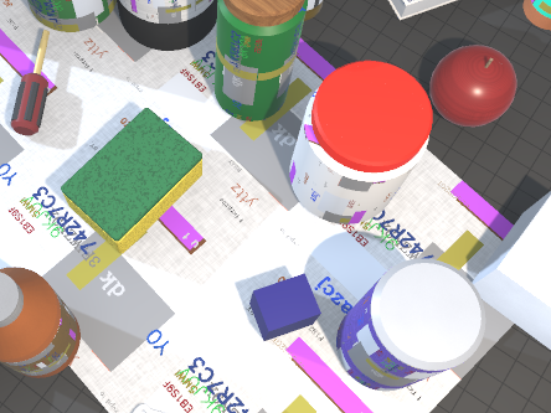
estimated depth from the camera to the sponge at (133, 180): 52.8 centimetres.
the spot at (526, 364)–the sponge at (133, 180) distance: 31.8 centimetres.
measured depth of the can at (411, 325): 42.6 centimetres.
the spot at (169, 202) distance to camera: 55.3 centimetres.
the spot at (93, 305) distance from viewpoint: 53.2 centimetres.
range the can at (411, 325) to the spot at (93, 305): 23.8 centimetres.
